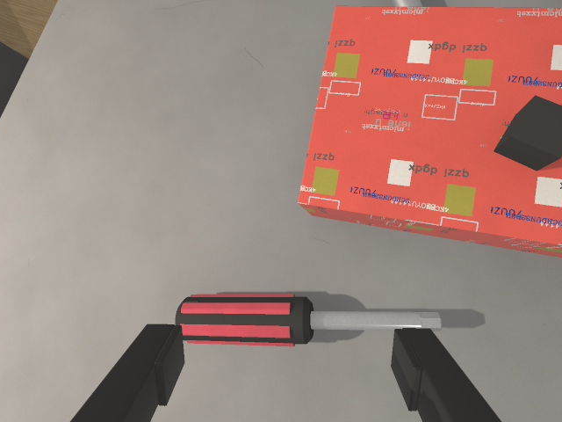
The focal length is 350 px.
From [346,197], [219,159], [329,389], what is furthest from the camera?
[219,159]

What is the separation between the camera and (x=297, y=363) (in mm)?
205

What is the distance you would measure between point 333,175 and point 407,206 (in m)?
0.037

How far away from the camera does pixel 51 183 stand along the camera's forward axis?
10.50 inches

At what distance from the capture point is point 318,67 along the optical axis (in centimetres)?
22.9

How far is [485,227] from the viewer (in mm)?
147

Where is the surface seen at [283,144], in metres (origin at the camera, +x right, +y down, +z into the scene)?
(0.002, -0.044, 0.227)

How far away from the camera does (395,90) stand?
6.49 inches

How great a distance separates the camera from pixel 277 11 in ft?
0.794

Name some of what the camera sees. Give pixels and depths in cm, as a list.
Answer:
- cube (539, 133): 13.1 cm
- box (454, 106): 15.7 cm
- screwdriver (279, 319): 18.5 cm

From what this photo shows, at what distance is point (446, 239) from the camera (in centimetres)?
19.5

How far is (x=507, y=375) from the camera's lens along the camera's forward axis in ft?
0.588

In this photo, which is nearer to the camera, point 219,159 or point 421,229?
point 421,229

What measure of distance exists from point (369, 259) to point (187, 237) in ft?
0.392

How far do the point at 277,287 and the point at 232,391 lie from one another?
2.71 inches

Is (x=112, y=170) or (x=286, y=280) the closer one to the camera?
(x=286, y=280)

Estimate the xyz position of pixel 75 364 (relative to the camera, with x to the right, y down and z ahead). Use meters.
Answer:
(-0.142, 0.106, 0.239)

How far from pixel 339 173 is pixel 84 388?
22.3 centimetres
